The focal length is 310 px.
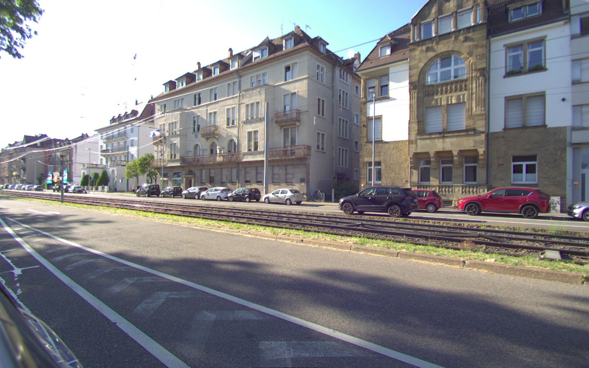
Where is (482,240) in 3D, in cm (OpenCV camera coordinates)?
(527, 153, 838)

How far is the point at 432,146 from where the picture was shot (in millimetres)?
22931

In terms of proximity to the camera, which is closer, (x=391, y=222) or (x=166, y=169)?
(x=391, y=222)

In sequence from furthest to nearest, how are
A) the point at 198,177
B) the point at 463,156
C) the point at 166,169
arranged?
the point at 166,169 > the point at 198,177 > the point at 463,156

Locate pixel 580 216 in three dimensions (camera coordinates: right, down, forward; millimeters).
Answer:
(14569, 1638, 15338)

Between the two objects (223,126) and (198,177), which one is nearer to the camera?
(223,126)

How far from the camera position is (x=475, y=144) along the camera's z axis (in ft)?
69.4

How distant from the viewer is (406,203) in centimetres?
1505

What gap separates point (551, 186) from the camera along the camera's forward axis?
19.4m

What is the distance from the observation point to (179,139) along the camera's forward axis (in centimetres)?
4542

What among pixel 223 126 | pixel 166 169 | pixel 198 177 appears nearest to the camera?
pixel 223 126

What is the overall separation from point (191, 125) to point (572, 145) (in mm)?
41524

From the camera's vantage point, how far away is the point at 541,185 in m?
19.6

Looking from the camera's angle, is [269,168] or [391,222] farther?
[269,168]

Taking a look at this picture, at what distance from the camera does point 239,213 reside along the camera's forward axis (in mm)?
16971

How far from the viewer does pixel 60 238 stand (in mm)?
8712

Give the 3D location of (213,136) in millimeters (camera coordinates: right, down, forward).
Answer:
(-10000, -5999, 40302)

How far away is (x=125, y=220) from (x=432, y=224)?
41.2 ft

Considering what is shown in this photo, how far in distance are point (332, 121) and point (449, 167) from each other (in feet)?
49.5

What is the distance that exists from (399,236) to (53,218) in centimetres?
1480

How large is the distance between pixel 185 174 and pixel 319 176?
22208 mm

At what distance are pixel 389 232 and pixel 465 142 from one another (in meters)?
15.2

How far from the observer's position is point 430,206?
1476 centimetres
